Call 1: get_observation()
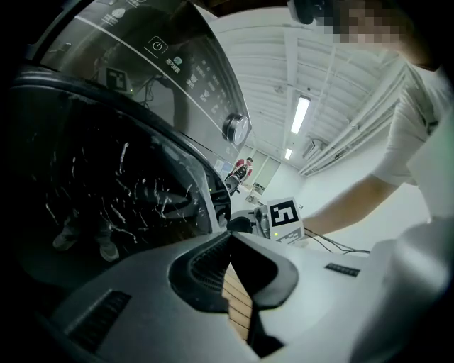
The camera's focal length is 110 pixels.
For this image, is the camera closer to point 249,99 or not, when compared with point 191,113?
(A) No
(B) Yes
A
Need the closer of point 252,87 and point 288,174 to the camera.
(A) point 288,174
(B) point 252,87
B
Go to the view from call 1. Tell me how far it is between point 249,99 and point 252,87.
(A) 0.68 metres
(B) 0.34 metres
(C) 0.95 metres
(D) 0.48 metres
D
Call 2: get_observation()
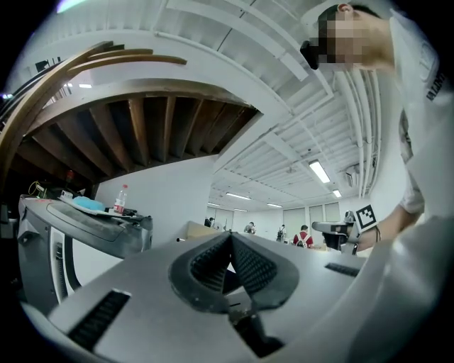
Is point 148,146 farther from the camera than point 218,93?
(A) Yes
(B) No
A
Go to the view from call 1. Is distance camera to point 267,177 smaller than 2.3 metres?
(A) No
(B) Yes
A
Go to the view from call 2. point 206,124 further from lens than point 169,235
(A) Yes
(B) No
B
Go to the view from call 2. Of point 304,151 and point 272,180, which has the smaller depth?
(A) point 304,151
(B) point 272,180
A
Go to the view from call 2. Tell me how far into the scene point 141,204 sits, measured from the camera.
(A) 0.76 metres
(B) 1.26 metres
B
